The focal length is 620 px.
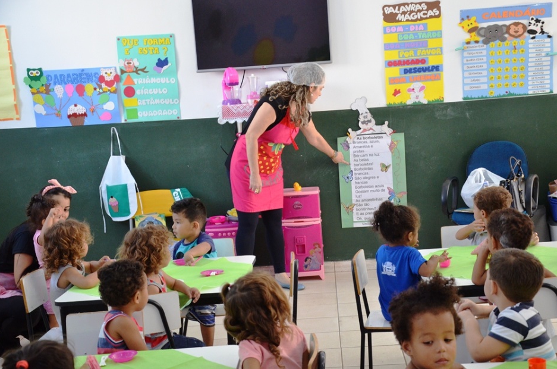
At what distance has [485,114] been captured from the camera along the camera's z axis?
4980mm

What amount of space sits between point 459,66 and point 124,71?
106 inches

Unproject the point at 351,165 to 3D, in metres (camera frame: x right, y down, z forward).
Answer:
(0.60, -0.15, 5.11)

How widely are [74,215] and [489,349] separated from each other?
4173mm

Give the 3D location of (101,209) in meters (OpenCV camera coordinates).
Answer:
(-1.50, 0.21, 5.25)

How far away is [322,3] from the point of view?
486 centimetres

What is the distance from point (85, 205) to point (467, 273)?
3.58m

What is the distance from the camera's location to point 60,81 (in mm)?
5075

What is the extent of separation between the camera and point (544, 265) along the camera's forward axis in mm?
2693

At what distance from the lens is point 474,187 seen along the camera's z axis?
15.5 feet

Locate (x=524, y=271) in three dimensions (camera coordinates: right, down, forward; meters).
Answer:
(0.77, 0.27, 1.94)

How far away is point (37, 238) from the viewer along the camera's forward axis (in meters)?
3.38

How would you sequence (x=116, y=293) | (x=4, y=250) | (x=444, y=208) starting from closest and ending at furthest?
(x=116, y=293), (x=4, y=250), (x=444, y=208)

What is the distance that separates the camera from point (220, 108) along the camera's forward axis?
4.77 m

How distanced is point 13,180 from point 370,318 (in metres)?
3.61

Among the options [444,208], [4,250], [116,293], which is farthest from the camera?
[444,208]

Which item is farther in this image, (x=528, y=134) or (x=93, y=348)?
(x=528, y=134)

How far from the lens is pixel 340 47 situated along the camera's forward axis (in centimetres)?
497

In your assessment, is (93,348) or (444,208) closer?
(93,348)

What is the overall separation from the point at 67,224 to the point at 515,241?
2.05m

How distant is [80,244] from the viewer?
3022 millimetres

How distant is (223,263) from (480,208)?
1340 mm

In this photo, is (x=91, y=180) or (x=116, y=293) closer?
(x=116, y=293)
